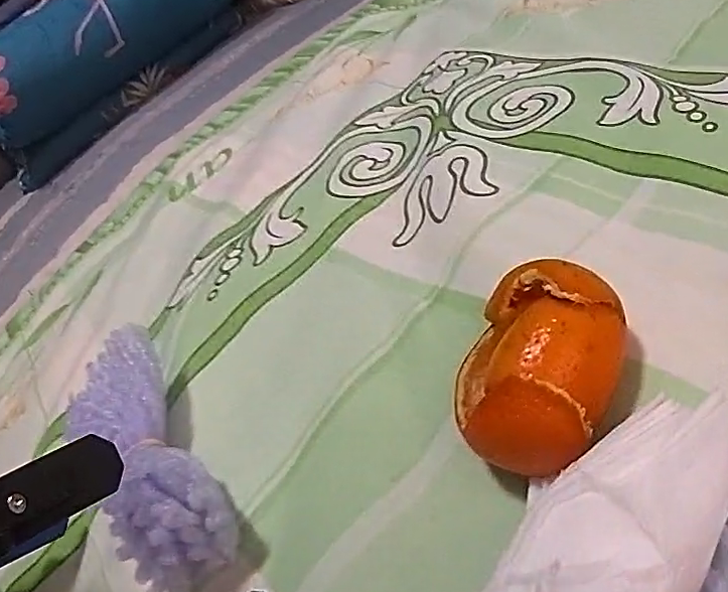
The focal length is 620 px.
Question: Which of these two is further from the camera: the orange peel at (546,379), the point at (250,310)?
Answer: The point at (250,310) is further.

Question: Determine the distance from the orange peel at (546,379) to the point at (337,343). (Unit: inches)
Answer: Roughly 4.4 inches.

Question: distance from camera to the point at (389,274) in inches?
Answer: The point at (389,274) sits about 10.4 inches away.

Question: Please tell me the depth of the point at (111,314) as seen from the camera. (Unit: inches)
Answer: I'd estimate 15.4 inches.

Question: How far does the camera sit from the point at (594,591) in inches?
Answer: Looks like 3.5 inches.

